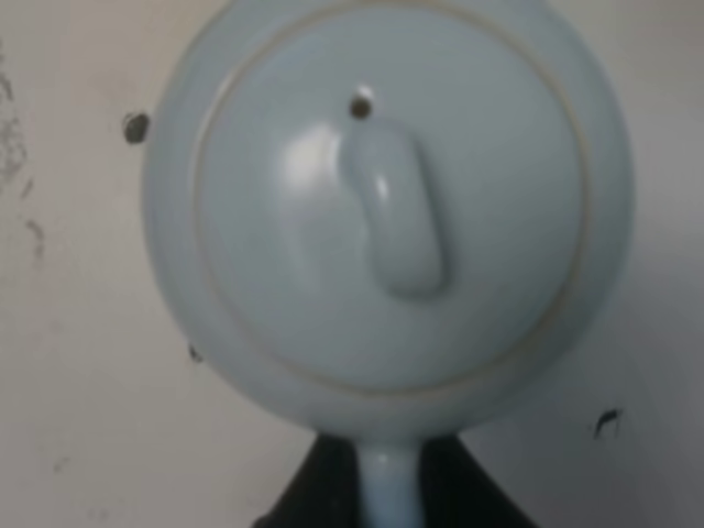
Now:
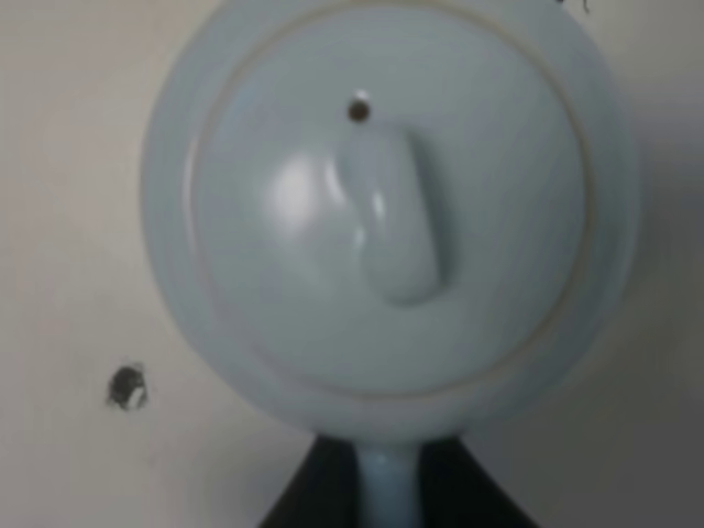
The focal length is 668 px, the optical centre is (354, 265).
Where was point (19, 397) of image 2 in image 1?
[196, 503]
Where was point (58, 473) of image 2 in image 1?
out of view
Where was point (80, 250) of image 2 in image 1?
[276, 431]
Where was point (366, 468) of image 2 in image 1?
moved
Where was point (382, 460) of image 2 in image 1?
moved
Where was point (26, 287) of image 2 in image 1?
[233, 440]
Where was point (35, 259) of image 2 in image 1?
[247, 425]
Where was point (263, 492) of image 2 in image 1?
out of view
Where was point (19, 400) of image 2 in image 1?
[195, 505]
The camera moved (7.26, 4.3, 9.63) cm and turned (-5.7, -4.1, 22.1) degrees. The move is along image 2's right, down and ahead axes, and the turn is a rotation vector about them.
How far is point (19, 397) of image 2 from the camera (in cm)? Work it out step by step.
Same point in image 1: (196, 503)
Lens distortion: small
Corrected for the turn = (196, 503) rotated by (5.7, 4.1, -22.1) degrees = (333, 461)
Disparity in x = 333 − 19 = 314 px
Pixels from centre = 333 − 354 = -21 px
Depth = (focal length × move right − pixels from centre × move ahead) / disparity = (668 × 7.26 − (-21) × 9.63) / 314 = (4849.68 − (-202.23)) / 314 = 5051.91 / 314 = 16.1 cm
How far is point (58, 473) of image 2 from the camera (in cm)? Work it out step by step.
Same point in image 1: out of view, so can't triangulate
Depth by eye ≈ 16.5 cm
